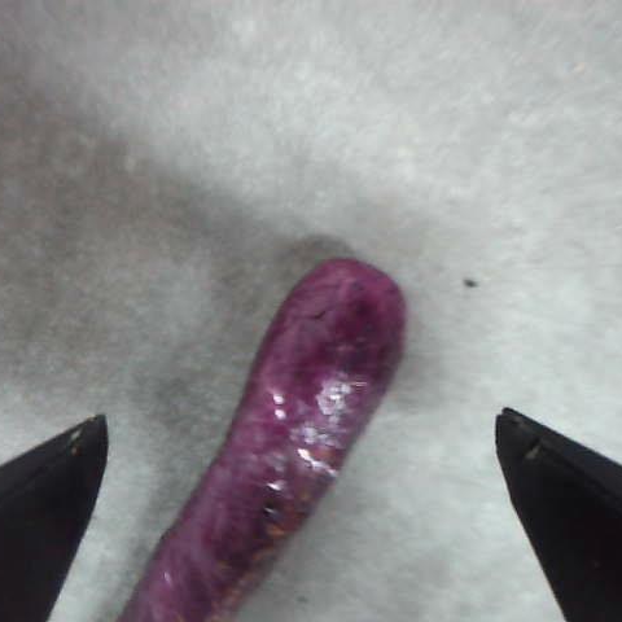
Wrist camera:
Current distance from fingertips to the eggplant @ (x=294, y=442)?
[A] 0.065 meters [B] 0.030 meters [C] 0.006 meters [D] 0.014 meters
B
